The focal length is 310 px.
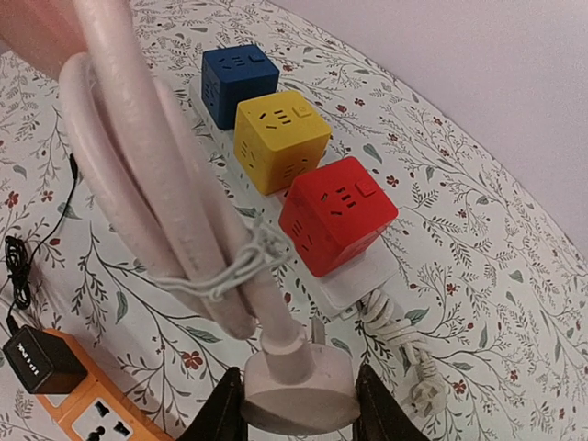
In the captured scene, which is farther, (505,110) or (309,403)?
(505,110)

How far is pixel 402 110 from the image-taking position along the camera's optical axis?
44.7 centimetres

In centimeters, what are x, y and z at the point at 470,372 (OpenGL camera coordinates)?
(17.9, -15.7, -26.0)

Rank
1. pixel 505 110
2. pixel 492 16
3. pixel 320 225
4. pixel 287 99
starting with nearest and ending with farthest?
pixel 320 225
pixel 287 99
pixel 492 16
pixel 505 110

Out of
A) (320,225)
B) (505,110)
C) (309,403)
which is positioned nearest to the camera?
(309,403)

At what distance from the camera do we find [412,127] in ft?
1.419

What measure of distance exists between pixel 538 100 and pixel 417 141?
0.218 m

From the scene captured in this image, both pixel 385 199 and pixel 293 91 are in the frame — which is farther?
pixel 293 91

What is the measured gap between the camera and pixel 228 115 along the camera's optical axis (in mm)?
280

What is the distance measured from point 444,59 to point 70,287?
1.884ft

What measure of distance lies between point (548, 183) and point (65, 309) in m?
0.666

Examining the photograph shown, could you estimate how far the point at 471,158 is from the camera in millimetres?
438

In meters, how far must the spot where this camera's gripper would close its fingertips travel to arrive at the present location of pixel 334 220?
0.122

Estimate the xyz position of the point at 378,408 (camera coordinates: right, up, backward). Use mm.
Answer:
(21, -47, -67)

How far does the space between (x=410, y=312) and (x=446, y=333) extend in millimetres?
49

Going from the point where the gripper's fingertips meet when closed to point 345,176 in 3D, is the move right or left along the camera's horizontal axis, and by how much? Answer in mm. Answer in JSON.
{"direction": "right", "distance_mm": 35}

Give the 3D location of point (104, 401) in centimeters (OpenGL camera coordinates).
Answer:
(-12.7, -12.1, -15.6)

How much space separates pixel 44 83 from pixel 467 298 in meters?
0.608

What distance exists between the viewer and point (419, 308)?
28.5cm

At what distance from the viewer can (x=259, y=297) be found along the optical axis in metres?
0.065

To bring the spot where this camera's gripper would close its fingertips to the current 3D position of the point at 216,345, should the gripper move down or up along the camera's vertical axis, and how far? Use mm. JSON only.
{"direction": "down", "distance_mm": 46}

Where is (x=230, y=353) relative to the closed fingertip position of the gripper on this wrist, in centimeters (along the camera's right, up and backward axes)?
(-5.2, -5.2, -13.2)

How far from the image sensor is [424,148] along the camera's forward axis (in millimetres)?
412

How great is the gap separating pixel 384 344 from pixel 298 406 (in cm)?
20.8

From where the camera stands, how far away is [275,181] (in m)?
0.255

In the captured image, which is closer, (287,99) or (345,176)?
(345,176)

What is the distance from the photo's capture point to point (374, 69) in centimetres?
49.5
